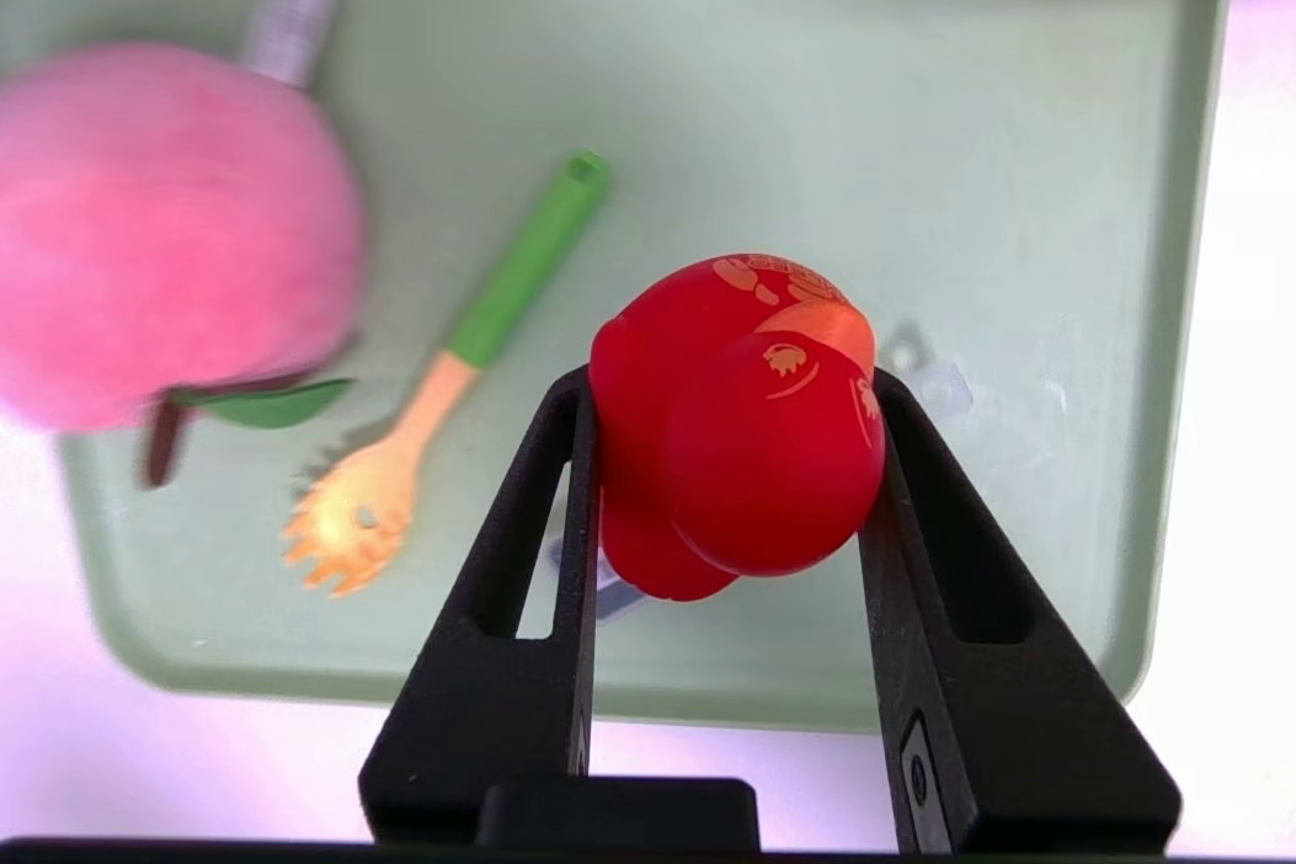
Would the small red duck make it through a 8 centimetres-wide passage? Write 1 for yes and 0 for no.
1
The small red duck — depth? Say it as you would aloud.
nine centimetres
